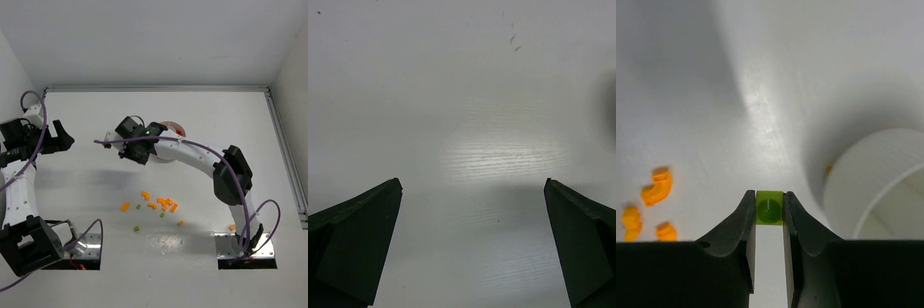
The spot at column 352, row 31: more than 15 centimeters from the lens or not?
Yes.

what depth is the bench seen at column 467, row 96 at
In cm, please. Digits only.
35.8

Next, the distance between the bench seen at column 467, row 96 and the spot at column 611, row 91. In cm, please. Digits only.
25.5

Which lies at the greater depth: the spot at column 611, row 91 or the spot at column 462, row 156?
spot at column 611, row 91

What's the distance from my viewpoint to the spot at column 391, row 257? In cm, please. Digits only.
31.9

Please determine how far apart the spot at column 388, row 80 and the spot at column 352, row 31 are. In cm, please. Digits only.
7.5

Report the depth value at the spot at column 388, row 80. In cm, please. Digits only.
33.7

